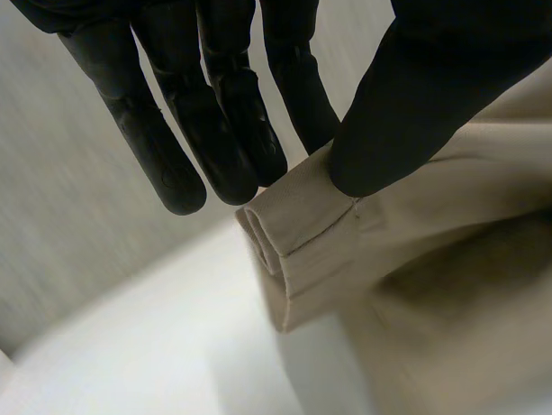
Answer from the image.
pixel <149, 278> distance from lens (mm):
636
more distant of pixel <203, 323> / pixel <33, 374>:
pixel <33, 374>
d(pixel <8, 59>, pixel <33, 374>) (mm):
477
